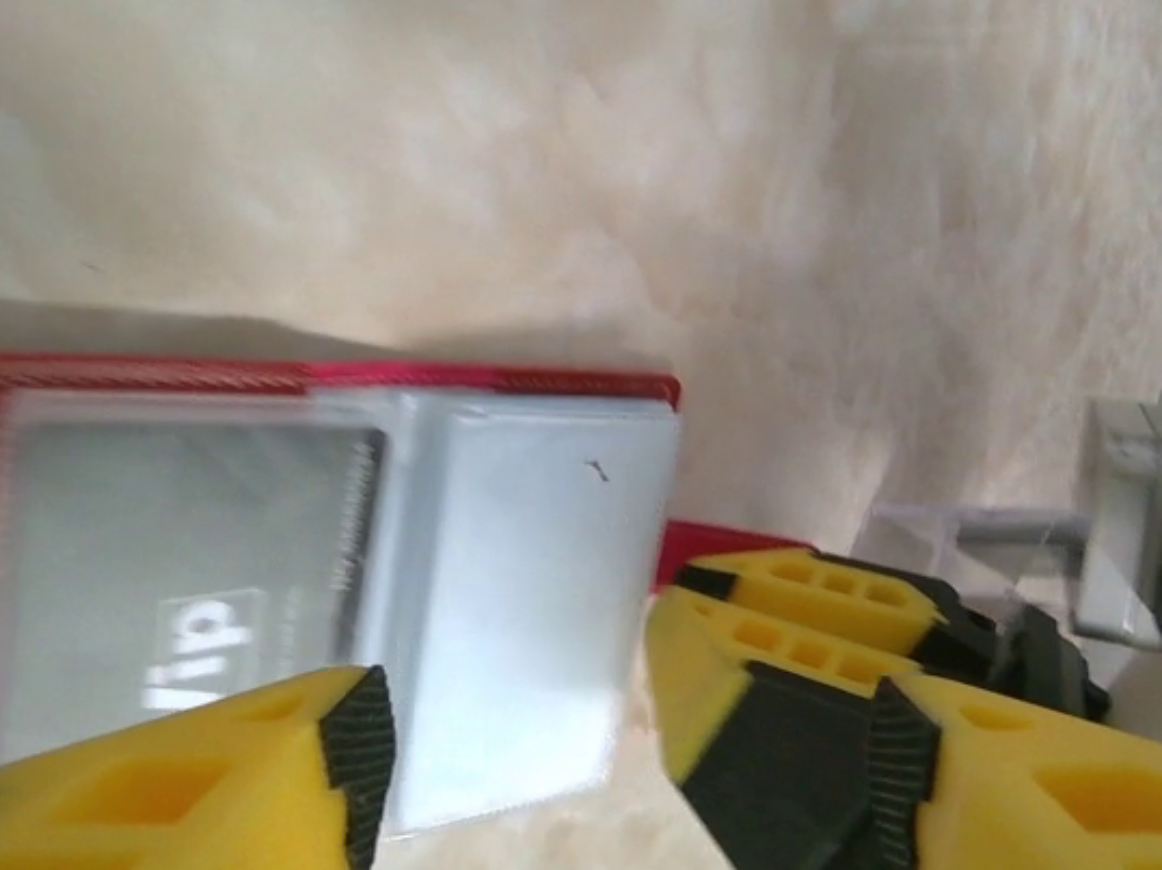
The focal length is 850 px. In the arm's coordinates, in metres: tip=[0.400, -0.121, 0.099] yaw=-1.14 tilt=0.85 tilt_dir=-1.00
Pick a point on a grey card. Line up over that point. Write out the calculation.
Grey card: at (165, 547)
Spot straight below the gripper: (299, 506)
Gap right in the image ~ -0.021 m
Gap up in the image ~ 0.001 m
Image right, in the arm's axes = (cos(yaw), sin(yaw)) = (cos(-1.14), sin(-1.14)) = (0.418, -0.909)
Image up, in the arm's axes = (-sin(yaw), cos(yaw)) = (0.909, 0.418)
Move = gap right * image right + gap up * image up = -0.021 * (0.418, -0.909) + 0.001 * (0.909, 0.418) = (-0.008, 0.020) m
Goal = tip + move = (0.400, -0.121) + (-0.008, 0.020) = (0.392, -0.101) m
Length of the move = sqrt((-0.008)**2 + 0.020**2) = 0.022 m
Lined up to begin with (within 0.02 m)? 0.022 >= 0.02, so no
